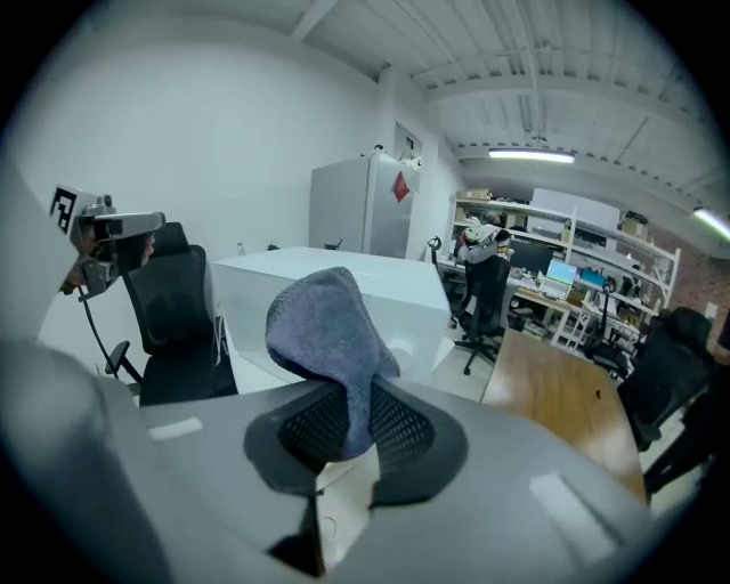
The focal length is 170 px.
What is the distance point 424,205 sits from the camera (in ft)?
6.042

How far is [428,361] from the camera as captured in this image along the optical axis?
204 mm

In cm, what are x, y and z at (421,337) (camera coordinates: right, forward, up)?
(6.9, 19.7, -5.7)

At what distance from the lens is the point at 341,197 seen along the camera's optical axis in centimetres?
93.7

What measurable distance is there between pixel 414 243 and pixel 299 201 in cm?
132.2

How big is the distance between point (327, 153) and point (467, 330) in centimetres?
195.3

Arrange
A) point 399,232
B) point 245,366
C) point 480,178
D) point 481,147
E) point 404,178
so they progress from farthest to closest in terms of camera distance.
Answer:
1. point 480,178
2. point 481,147
3. point 399,232
4. point 404,178
5. point 245,366

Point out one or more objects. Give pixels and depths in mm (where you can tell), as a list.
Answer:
- gray towel (341, 285)
- cloth (324, 332): 94 mm

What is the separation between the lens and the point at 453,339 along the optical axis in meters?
1.901

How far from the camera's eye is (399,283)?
25.7 centimetres

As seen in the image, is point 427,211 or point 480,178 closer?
point 427,211

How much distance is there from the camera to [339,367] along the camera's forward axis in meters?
0.091

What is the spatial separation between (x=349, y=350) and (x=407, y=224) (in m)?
1.251

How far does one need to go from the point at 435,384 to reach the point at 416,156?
221.4 centimetres

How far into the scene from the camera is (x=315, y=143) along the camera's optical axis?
1049mm

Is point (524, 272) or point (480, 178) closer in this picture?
point (524, 272)

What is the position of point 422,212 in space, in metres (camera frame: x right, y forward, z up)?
(0.681, 1.855, 0.899)

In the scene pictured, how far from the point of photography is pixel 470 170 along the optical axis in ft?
8.852
